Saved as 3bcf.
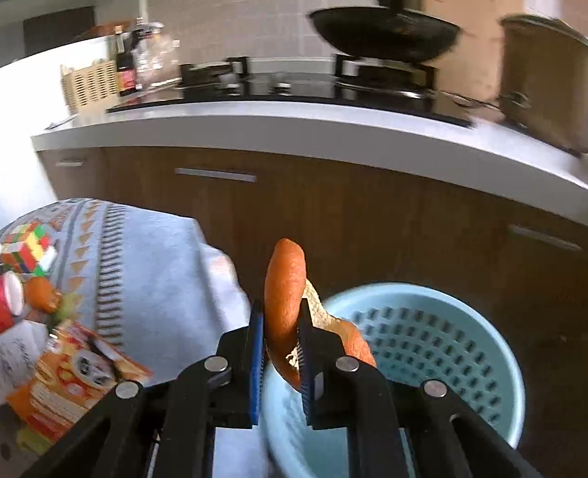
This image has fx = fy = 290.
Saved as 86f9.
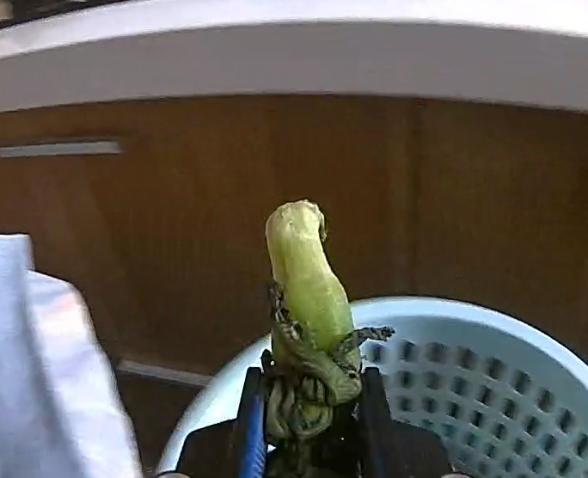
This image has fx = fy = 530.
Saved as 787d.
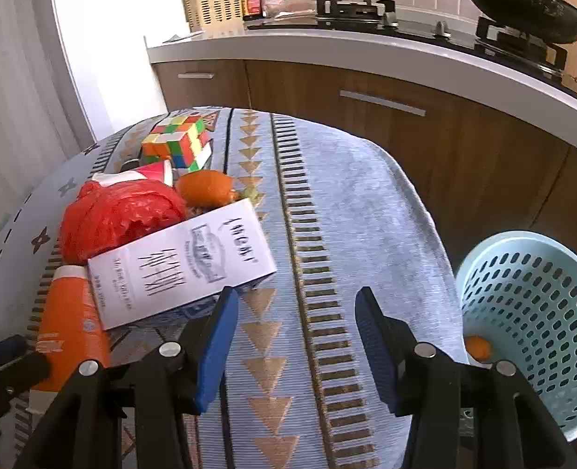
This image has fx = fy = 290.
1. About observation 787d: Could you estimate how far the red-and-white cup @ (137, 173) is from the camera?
About 23.3 centimeters
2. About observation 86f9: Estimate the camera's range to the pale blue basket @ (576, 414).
About 27.7 centimeters
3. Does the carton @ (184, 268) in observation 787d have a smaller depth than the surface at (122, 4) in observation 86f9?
Yep
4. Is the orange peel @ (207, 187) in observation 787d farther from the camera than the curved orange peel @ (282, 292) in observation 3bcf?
Yep
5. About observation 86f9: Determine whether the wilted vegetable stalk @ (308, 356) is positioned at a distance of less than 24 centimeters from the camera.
Yep
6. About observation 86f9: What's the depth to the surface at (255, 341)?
About 55.0 centimeters
